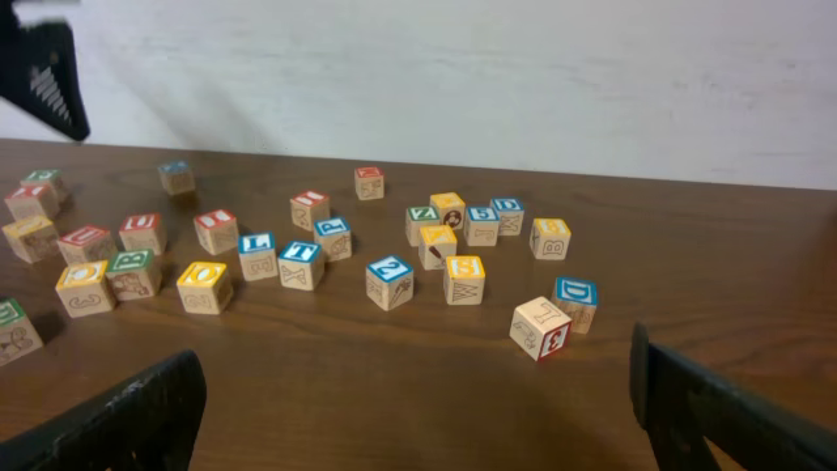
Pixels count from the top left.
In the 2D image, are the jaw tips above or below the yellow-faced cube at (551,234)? The jaw tips appear below the yellow-faced cube at (551,234) in the 2D image.
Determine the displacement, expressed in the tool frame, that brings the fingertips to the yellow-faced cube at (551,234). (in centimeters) The hand-frame displacement from the fingertips to the yellow-faced cube at (551,234) is 12.8 centimeters to the right, 9.8 centimeters down and 29.8 centimeters forward.
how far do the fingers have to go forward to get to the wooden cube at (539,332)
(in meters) 0.173 meters along the approach axis.
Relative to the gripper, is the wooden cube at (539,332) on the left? no
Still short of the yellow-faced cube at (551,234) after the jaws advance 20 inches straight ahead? no
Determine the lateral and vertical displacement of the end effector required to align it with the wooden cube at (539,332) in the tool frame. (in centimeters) The alignment correction needed for the wooden cube at (539,332) in the gripper frame is 8.7 centimeters to the right and 11.8 centimeters down.
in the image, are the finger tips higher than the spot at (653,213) No.
